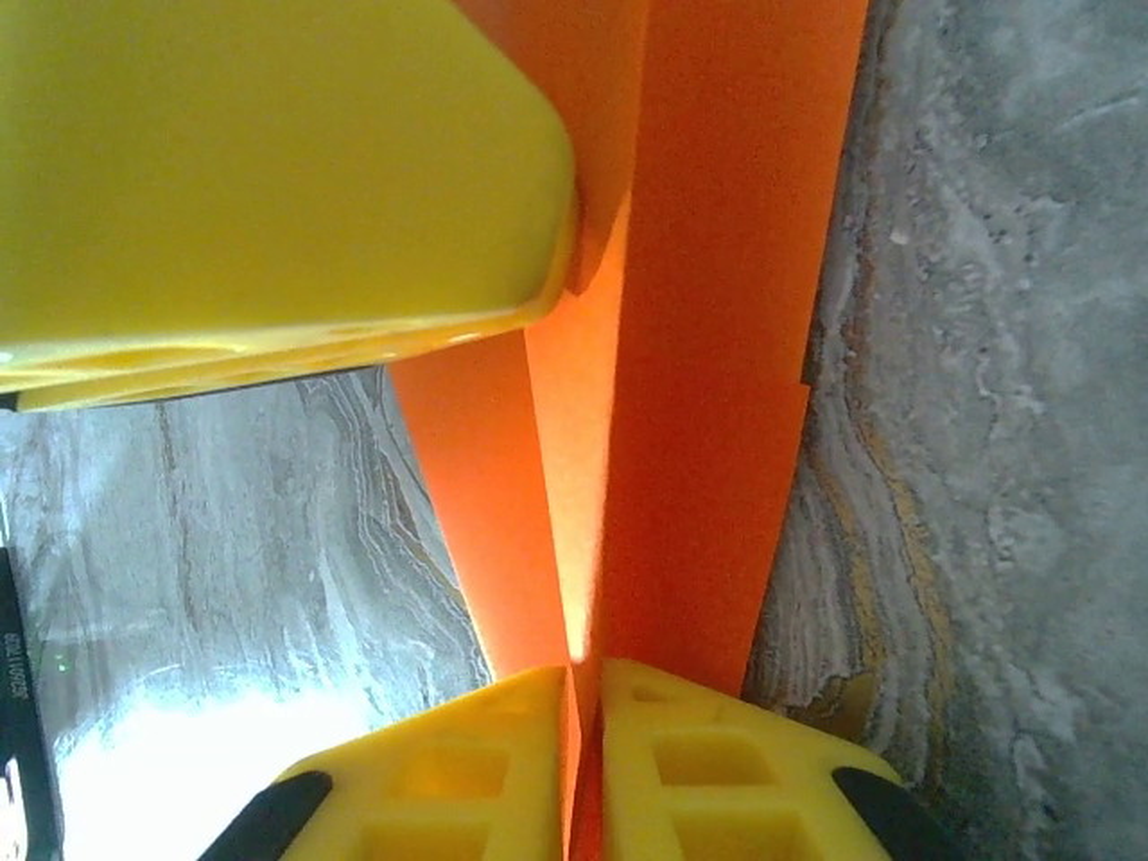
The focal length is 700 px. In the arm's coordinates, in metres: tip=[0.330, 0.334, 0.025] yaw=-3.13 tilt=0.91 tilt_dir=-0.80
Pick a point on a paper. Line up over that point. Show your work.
Paper: at (718, 269)
Spot straight below the gripper: (623, 686)
Offset right in the picture ~ 0.026 m
Offset up in the picture ~ 0.052 m
Picture right, in the arm's axes = (cos(yaw), sin(yaw)) = (cos(-3.13), sin(-3.13)) = (-1.000, -0.012)
Picture up, in the arm's axes = (-sin(yaw), cos(yaw)) = (0.012, -1.000)
Move = offset right * picture right + offset up * picture up = 0.026 * (-1.000, -0.012) + 0.052 * (0.012, -1.000) = (-0.025, -0.052) m
Target = tip + move = (0.330, 0.334) + (-0.025, -0.052) = (0.305, 0.282) m
Length of the move = sqrt((-0.025)**2 + (-0.052)**2) = 0.058 m
Lined up already (within 0.02 m)? 0.058 >= 0.02, so no
